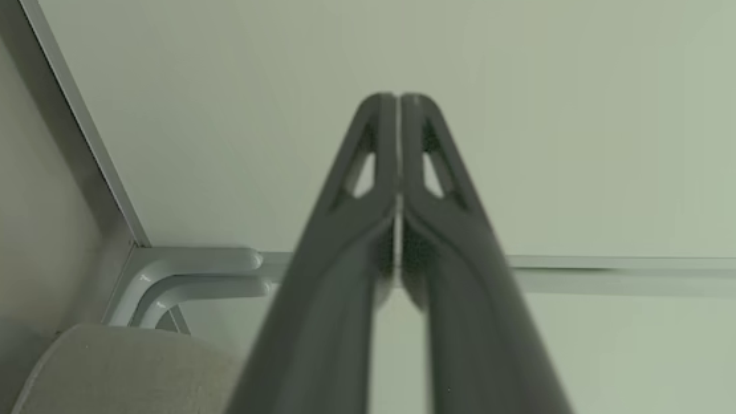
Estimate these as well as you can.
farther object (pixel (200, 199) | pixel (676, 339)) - Pixel (676, 339)
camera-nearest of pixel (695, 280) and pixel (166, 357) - Pixel (166, 357)
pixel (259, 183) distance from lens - 81.9 cm
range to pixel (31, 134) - 78.0 cm
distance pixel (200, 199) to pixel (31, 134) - 21.9 cm
